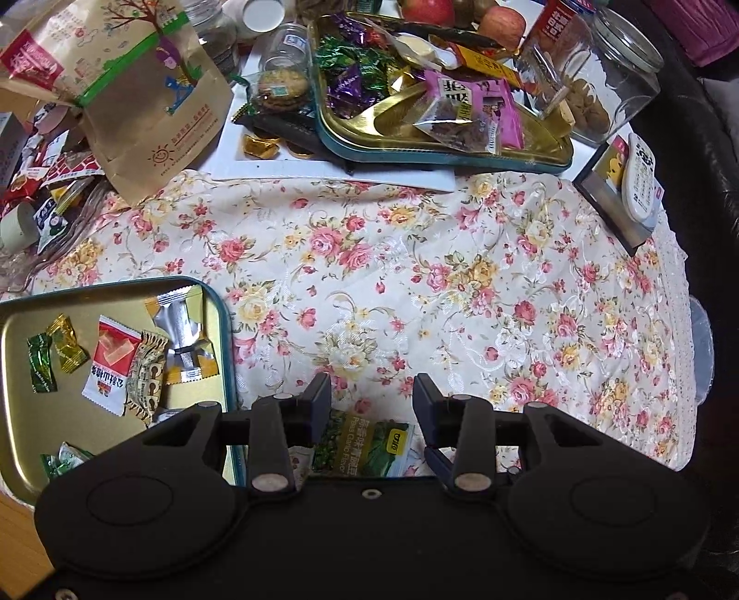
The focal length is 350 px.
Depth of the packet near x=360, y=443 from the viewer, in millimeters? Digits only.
238

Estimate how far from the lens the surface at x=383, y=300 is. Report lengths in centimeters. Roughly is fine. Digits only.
28

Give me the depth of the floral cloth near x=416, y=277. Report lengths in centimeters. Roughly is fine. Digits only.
29

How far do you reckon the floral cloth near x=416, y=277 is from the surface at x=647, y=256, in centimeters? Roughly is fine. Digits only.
34

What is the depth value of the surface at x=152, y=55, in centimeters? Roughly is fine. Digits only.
19

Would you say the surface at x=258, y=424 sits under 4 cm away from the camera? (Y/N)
N

